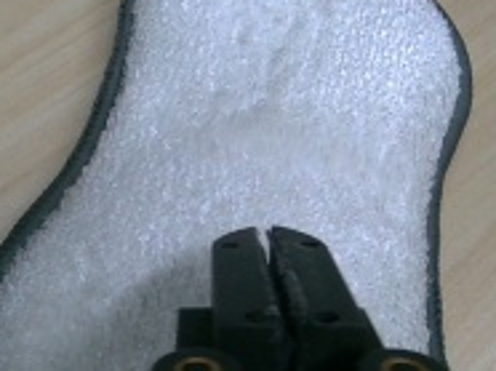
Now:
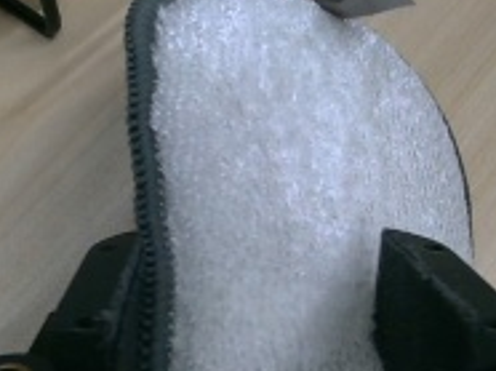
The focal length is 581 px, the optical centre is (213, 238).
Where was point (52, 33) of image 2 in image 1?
out of view
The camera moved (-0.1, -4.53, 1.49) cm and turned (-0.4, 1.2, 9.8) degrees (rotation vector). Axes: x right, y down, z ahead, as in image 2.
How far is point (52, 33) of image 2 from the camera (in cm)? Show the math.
In image 1: out of view, so can't triangulate
Depth by eye ≈ 16.5 cm
